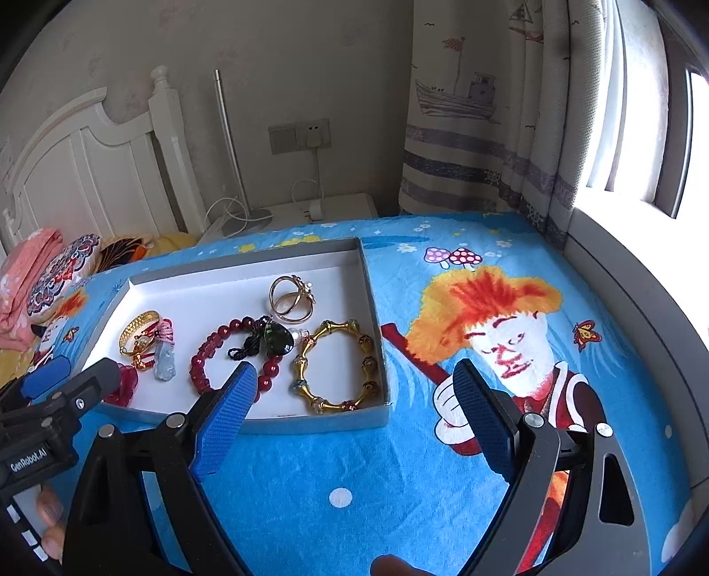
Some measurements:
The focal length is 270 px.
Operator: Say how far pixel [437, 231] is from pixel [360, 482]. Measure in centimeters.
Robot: approx. 28.5 centimeters
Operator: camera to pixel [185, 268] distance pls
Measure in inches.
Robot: approx. 10.3 inches
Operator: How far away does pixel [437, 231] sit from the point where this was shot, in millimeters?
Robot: approx. 323 millimeters
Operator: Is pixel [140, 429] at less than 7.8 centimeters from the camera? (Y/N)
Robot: N
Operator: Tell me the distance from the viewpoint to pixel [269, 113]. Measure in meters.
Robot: approx. 0.630 meters
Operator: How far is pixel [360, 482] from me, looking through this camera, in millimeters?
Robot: approx. 127 millimeters
